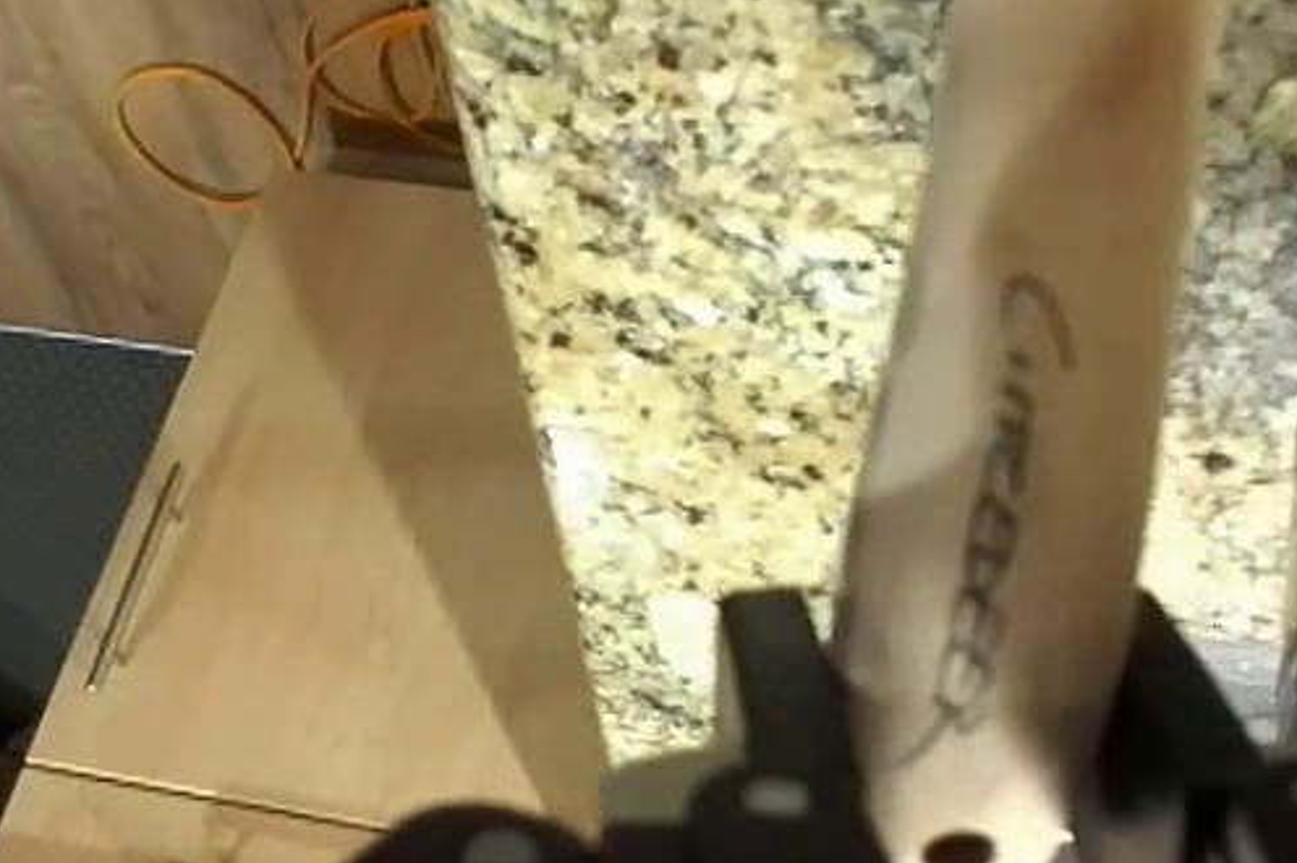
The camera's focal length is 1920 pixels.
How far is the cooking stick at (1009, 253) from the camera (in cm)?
14.4
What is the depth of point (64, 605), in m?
2.998
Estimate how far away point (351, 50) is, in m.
1.739
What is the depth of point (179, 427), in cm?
162.4
